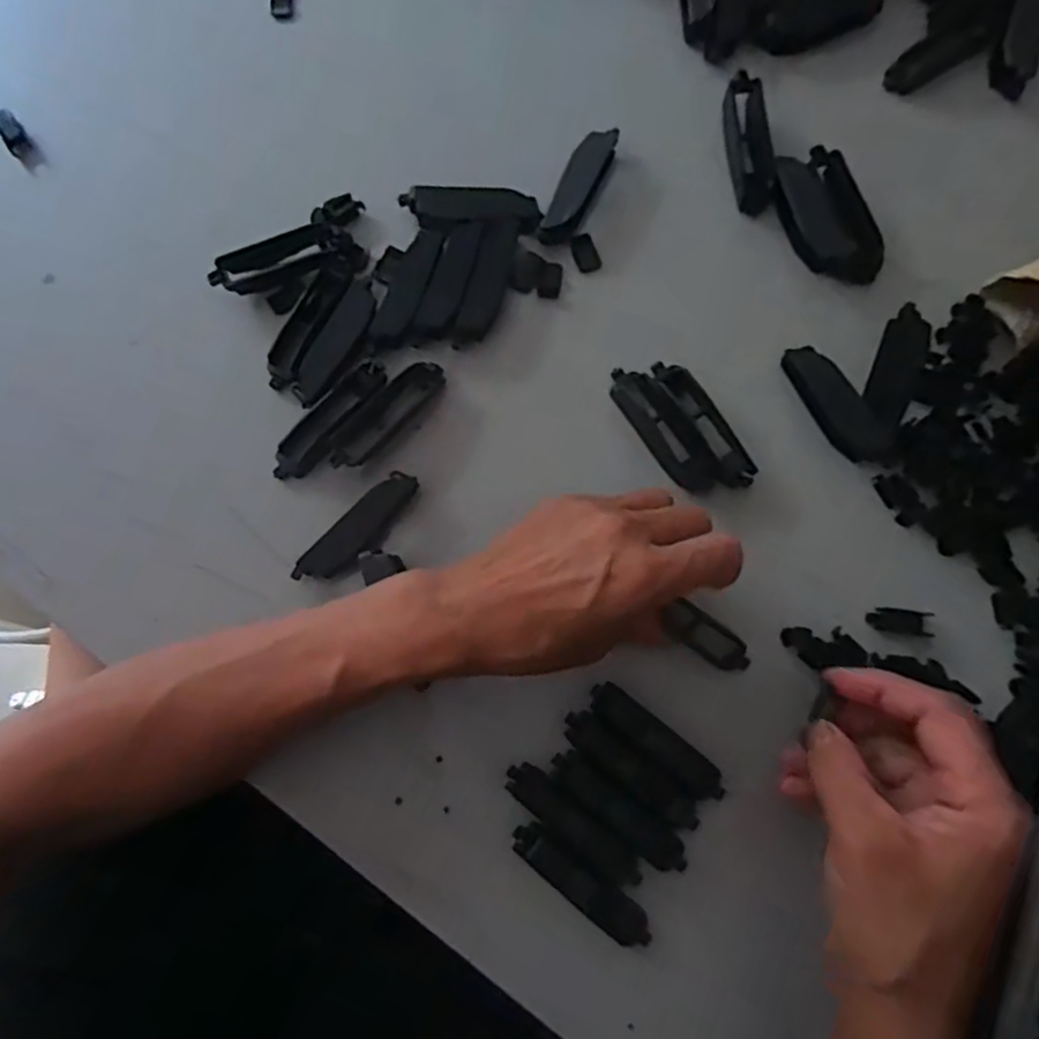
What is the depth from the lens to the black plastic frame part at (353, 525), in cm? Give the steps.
Edges: (312, 578), (416, 478)
Real size across the view ≈ 7.2 cm
Apparent size = √((416 − 312)² + (578 − 478)²) = 144 px
Focal length ≈ 720 px
Depth = focal length × real size ÷ apparent size = 720 × 7.2 ÷ 144 = 36.0 cm
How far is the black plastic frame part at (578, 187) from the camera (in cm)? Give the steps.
Edges: (605, 130), (552, 245)
Real size across the view ≈ 6.9 cm
Apparent size = √((605 − 552)² + (245 − 130)²) = 127 px
Depth = focal length × real size ÷ apparent size = 720 × 6.9 ÷ 127 = 39.1 cm
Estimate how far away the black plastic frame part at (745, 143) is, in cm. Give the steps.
Edges: (736, 73), (761, 213)
Real size across the view ≈ 7.8 cm
Apparent size = √((761 − 736)² + (213 − 73)²) = 142 px
Depth = focal length × real size ÷ apparent size = 720 × 7.8 ÷ 142 = 39.5 cm
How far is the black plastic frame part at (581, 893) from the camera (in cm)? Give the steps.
Edges: (514, 830), (649, 941)
Real size across the view ≈ 8.0 cm
Apparent size = √((649 − 514)² + (941 − 830)²) = 175 px
Depth = focal length × real size ÷ apparent size = 720 × 8.0 ÷ 175 = 32.9 cm
